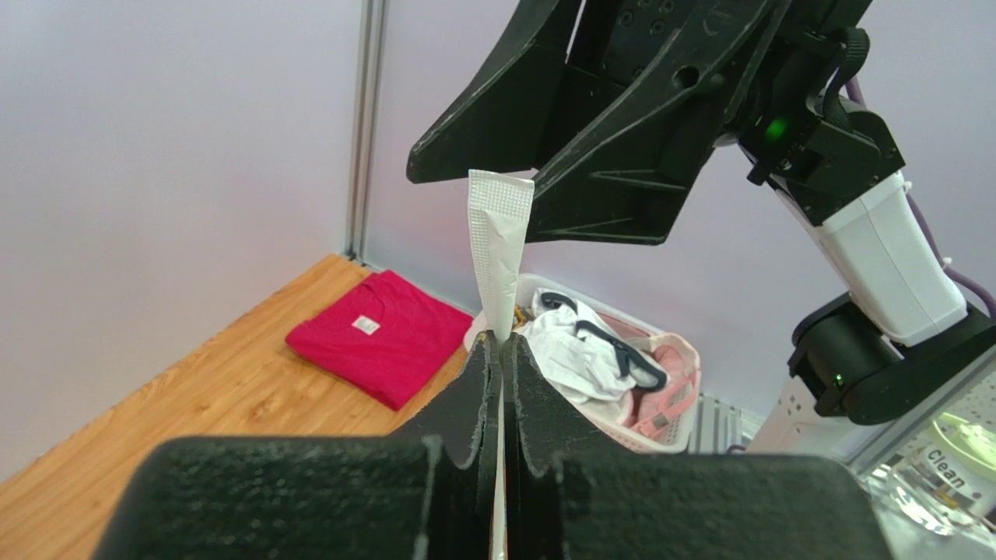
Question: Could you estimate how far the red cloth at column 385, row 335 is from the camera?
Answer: Around 33 inches.

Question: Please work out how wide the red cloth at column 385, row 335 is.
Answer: Around 9 inches.

